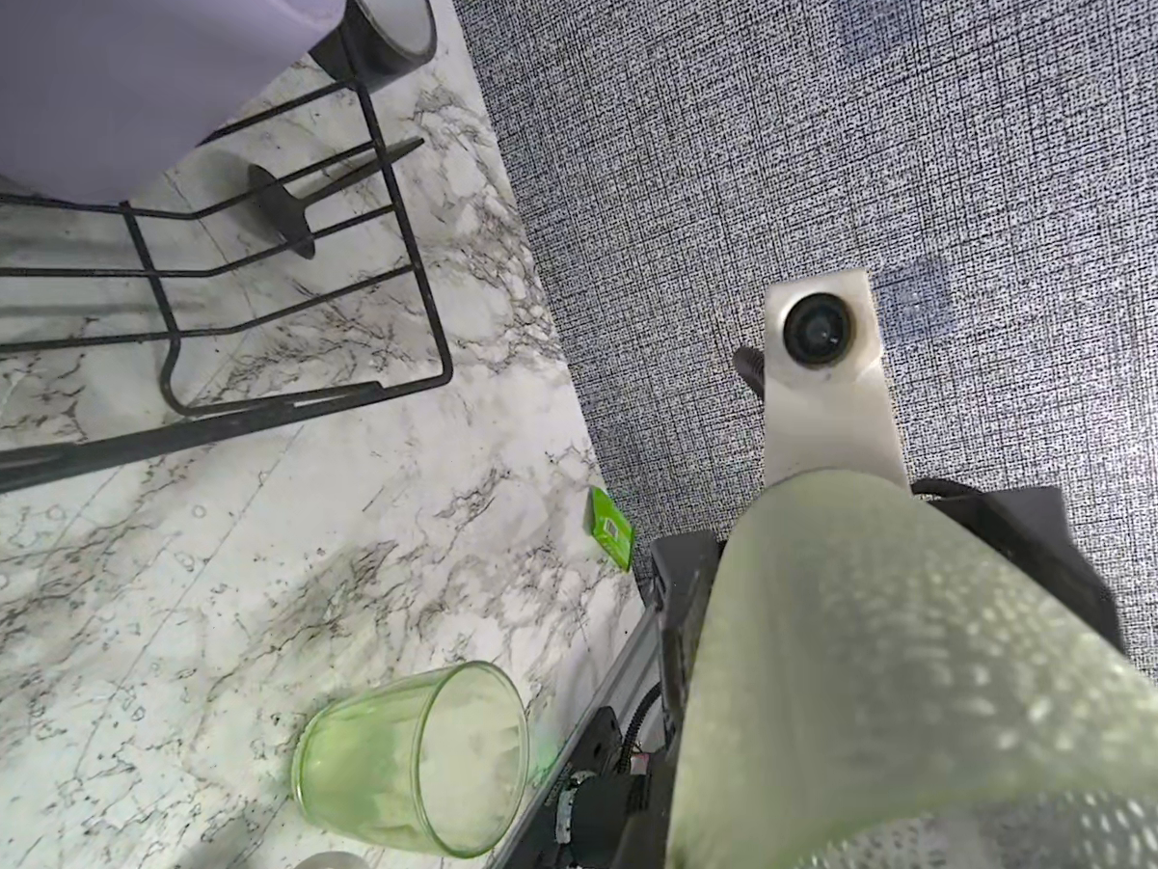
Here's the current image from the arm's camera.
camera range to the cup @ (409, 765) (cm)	27.6
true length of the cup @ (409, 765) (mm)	111
